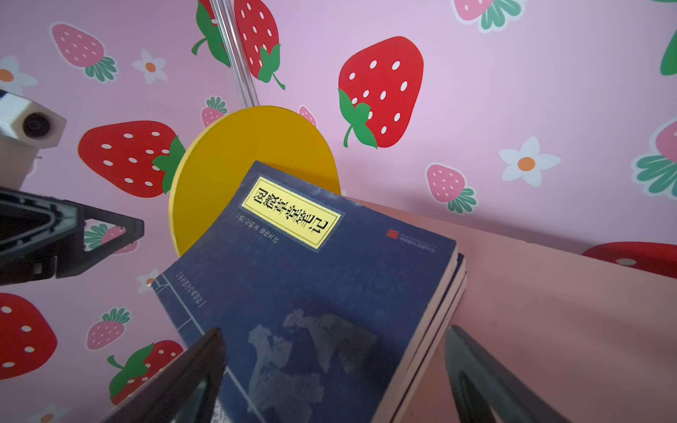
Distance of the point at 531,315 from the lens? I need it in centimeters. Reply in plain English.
The point at 531,315 appears at a camera distance of 14.7 cm.
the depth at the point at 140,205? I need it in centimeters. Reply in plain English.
The point at 140,205 has a depth from the camera of 56.7 cm.
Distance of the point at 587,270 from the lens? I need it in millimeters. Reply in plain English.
The point at 587,270 has a depth from the camera of 165 mm.
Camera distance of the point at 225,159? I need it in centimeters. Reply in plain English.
In camera coordinates, the point at 225,159 has a depth of 21.2 cm.
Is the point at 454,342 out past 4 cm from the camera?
yes
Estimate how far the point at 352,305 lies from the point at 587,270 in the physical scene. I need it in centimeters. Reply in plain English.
The real-world distance between the point at 587,270 and the point at 352,305 is approximately 17.1 cm.
